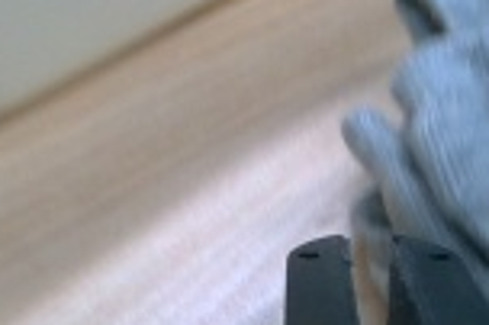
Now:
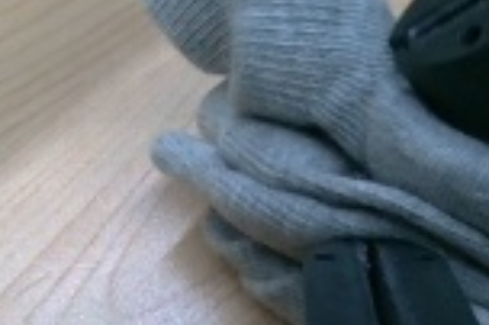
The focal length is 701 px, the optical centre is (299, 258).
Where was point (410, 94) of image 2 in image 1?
moved
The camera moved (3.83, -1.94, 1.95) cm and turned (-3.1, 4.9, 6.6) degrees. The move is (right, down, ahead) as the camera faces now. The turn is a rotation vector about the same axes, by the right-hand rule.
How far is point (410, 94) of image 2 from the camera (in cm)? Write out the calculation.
In image 1: it moved, so can't triangulate
Depth ≈ 9.2 cm
